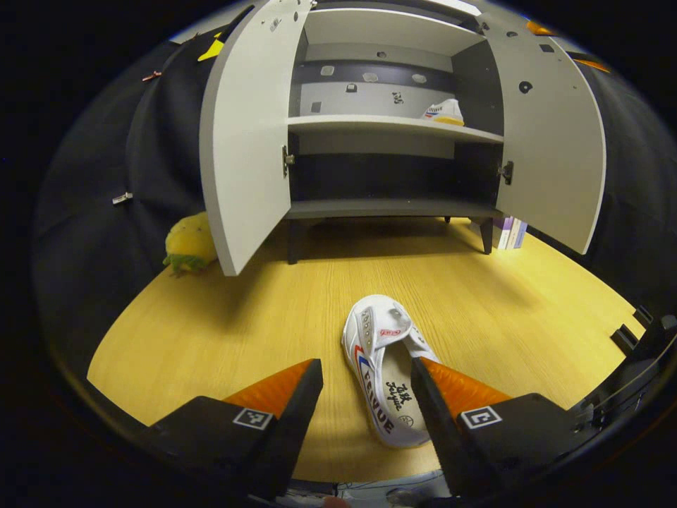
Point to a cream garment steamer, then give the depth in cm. The camera can't see the cream garment steamer from here.
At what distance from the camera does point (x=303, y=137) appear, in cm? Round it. ~58 cm.
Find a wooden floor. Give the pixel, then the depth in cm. (x=232, y=331), 30 cm
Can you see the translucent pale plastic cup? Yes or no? No.
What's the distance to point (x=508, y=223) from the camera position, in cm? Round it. ~45 cm.
